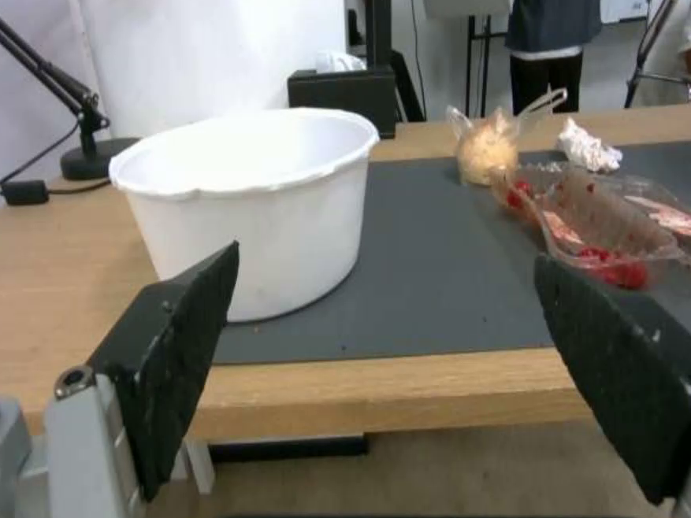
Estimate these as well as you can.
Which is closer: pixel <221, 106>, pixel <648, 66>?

pixel <221, 106>

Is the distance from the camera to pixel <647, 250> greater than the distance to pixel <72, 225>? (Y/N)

N

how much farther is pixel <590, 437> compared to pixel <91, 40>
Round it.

approximately 13 inches

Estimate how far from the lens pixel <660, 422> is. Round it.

approximately 3 inches

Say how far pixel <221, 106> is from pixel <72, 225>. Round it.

approximately 16 inches

